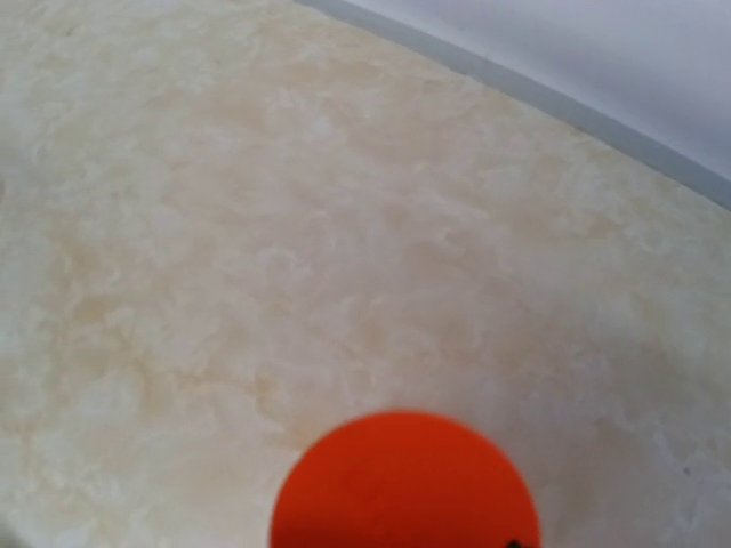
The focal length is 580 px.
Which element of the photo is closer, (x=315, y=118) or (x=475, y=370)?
(x=475, y=370)

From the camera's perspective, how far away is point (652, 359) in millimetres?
235

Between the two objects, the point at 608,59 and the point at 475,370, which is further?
the point at 608,59

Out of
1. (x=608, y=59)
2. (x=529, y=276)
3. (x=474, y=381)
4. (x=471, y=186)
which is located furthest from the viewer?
(x=608, y=59)

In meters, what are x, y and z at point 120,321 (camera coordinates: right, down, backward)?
(-0.100, 0.020, -0.232)

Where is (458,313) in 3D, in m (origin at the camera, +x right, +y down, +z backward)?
(0.041, 0.016, -0.241)

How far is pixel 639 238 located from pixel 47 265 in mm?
276

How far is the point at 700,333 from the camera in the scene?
241mm

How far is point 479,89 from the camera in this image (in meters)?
0.31

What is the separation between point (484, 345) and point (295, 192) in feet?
0.36

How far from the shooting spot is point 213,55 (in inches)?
12.22

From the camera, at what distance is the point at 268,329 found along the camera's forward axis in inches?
9.22

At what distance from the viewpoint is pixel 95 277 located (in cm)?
24.1

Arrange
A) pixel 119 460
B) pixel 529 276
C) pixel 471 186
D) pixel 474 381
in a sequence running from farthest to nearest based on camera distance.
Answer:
pixel 471 186 → pixel 529 276 → pixel 474 381 → pixel 119 460

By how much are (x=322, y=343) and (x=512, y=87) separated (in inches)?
7.24

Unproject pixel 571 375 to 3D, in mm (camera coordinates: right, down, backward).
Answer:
(87, 41, -230)

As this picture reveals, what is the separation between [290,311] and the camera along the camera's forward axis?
0.782 ft

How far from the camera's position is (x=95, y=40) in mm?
315

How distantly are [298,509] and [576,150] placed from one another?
248mm

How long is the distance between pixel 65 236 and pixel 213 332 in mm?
88

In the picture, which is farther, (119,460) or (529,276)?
(529,276)

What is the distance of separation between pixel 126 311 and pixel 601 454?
0.663 feet

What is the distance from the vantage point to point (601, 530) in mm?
200
